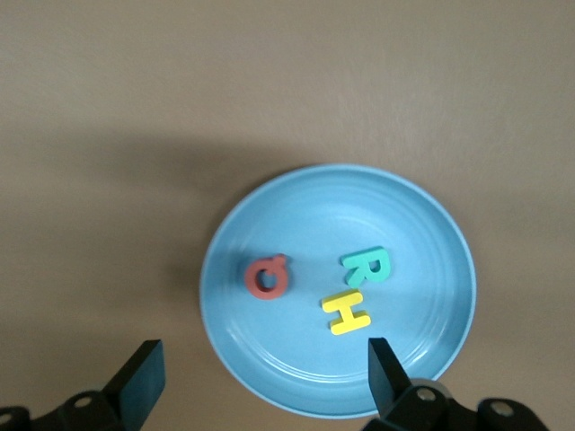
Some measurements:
[INFO] the blue plate seen at 421,269 distance from viewpoint: 10.2 inches.
[INFO] point 521,407 depth estimate: 3.7 inches.
[INFO] range to point 196,94: 9.7 inches.
[INFO] distance from point 298,334 to the blue plate seen at 421,269: 4.2 inches.
